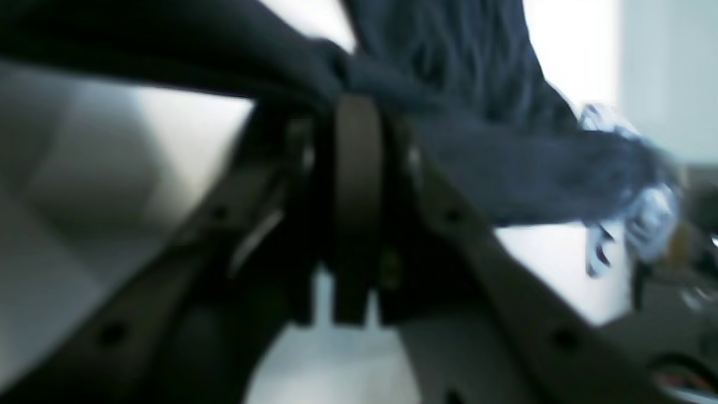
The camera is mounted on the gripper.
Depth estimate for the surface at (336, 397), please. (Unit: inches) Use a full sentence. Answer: The surface at (336, 397) appears at a camera distance of 11.0 in.
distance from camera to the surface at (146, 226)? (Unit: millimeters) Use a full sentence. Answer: The surface at (146, 226) lies at roughly 176 mm from the camera.
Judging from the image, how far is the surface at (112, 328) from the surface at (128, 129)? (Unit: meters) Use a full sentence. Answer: Going straight from the surface at (112, 328) to the surface at (128, 129) covers 0.122 m.
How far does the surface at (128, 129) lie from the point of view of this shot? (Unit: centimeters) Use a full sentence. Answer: The range from the camera to the surface at (128, 129) is 16.9 cm.
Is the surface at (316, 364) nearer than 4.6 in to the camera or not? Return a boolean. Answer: false
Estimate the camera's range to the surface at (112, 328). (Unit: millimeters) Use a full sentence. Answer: In camera coordinates, the surface at (112, 328) has a depth of 63 mm.
